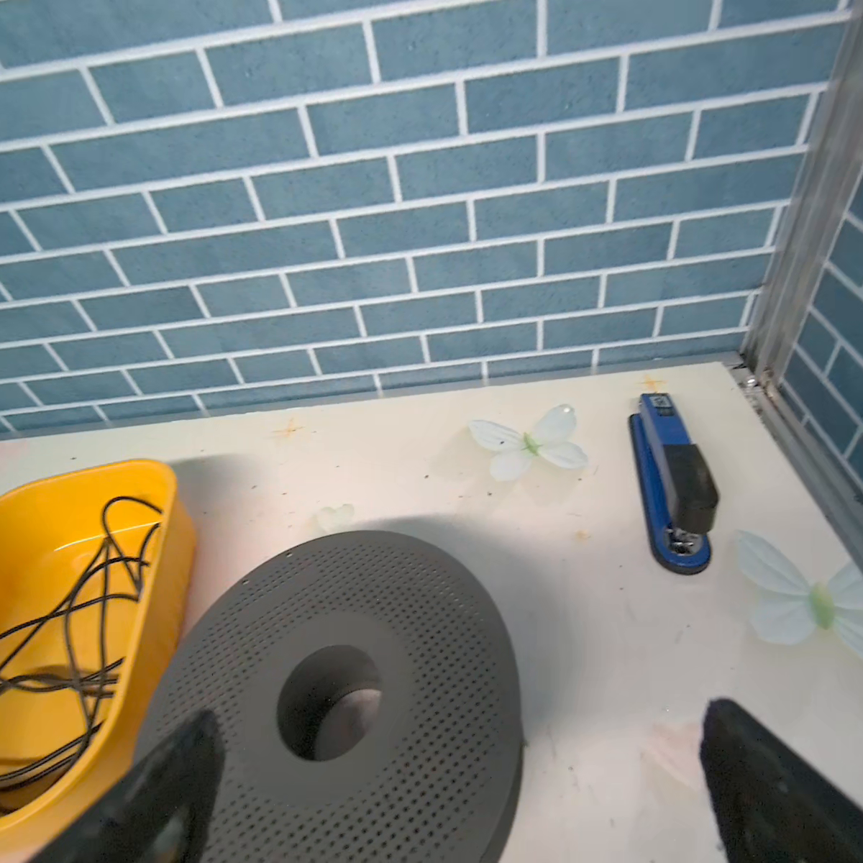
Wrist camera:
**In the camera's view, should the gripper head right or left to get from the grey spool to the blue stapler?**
Right.

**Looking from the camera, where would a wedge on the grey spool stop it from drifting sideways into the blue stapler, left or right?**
Right.

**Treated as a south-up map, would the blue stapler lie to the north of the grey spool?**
No.

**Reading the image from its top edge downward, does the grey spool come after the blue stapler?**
Yes.

